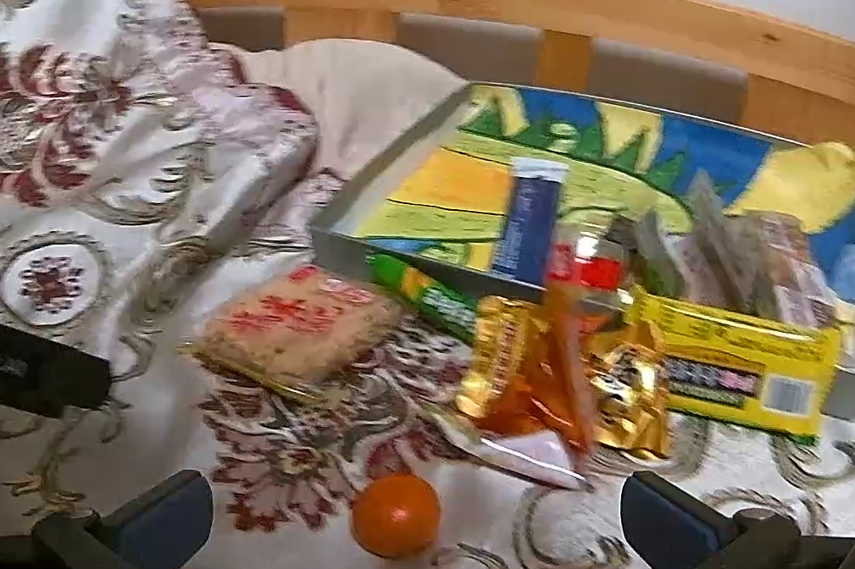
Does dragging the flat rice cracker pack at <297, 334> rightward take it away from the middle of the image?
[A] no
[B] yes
[A]

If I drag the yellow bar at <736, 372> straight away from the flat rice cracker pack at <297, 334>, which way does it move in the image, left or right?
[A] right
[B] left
[A]

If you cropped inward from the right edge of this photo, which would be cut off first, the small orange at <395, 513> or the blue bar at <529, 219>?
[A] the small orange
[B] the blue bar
[B]

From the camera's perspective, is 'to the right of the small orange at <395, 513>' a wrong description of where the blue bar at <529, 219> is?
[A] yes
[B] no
[B]

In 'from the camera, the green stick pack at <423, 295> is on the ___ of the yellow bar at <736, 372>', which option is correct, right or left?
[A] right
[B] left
[B]

